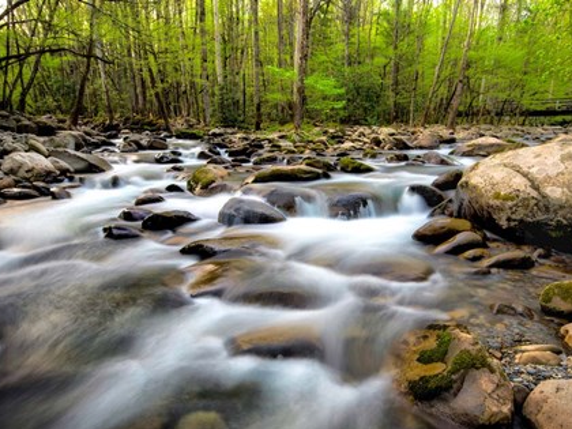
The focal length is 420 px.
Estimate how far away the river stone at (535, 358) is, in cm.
245.1
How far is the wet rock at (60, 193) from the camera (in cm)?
684.8
